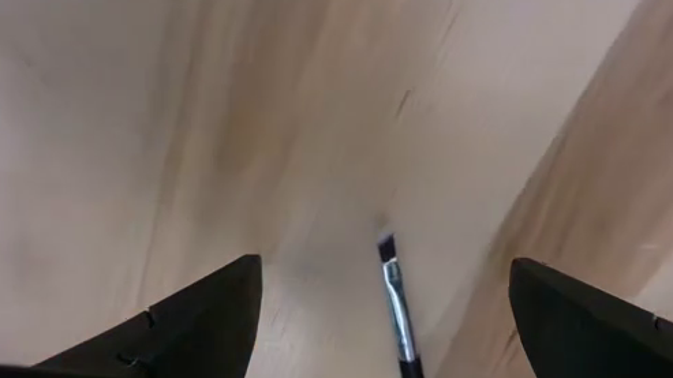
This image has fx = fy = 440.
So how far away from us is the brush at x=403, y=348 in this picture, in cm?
12.0 centimetres
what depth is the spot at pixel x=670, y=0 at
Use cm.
8.7 centimetres
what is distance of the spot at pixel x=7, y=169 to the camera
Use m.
0.106 metres
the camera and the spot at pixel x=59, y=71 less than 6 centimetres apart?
No
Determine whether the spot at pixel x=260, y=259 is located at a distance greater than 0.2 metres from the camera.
No
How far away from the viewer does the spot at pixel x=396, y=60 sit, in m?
0.093 metres
